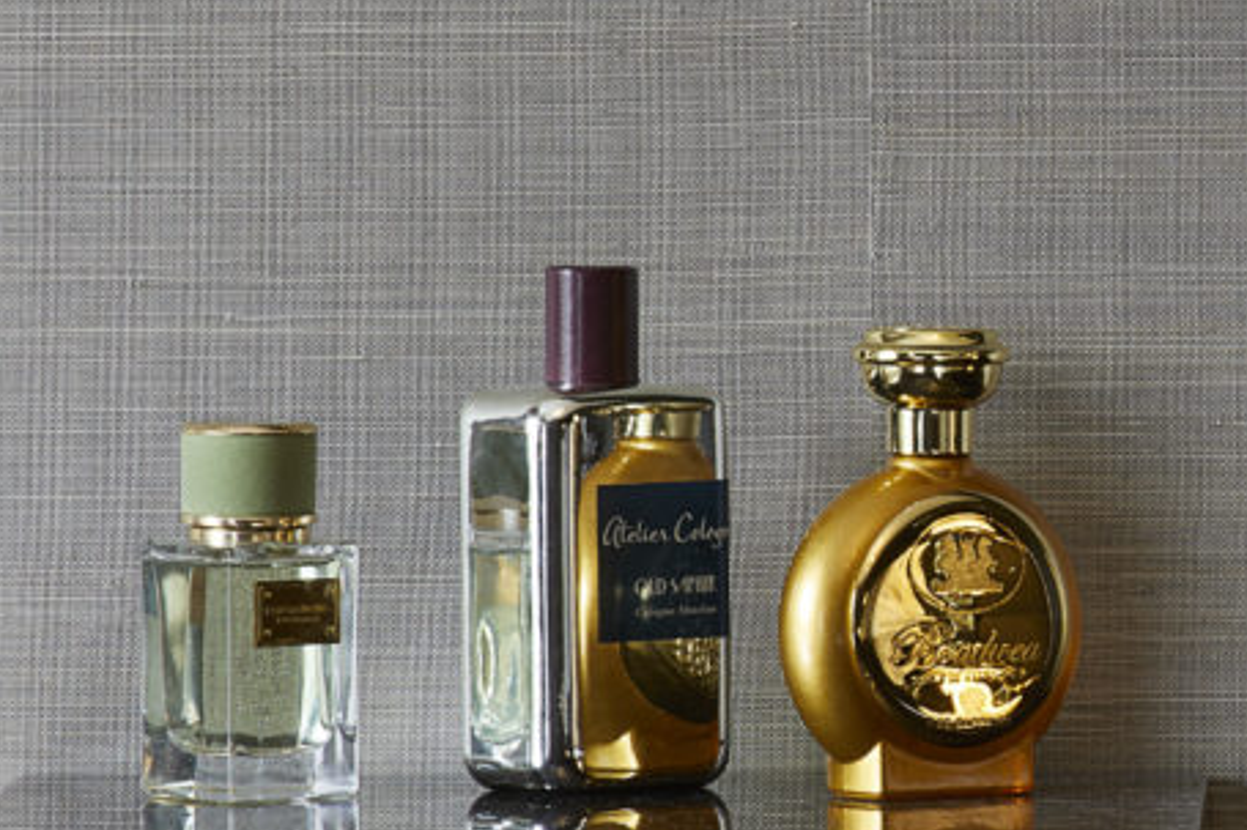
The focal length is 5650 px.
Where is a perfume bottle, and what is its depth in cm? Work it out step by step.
Position in the image: (596, 560)
Opposite edges: (593, 267), (601, 787)
Size in the image = √((601 − 593)² + (787 − 267)²) = 520 px
Physical size ≈ 14.6 cm
Distance = focal length × physical size ÷ size in the image = 5650 × 14.6 ÷ 520 = 158.6 cm
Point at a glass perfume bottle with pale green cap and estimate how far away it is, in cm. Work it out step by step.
Position in the image: (248, 628)
Opposite edges: (239, 803), (250, 423)
Size in the image = √((250 − 239)² + (803 − 423)²) = 380 px
Physical size ≈ 10.7 cm
Distance = focal length × physical size ÷ size in the image = 5650 × 10.7 ÷ 380 = 159.1 cm
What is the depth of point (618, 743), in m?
1.596
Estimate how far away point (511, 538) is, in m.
1.593
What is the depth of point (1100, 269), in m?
1.698
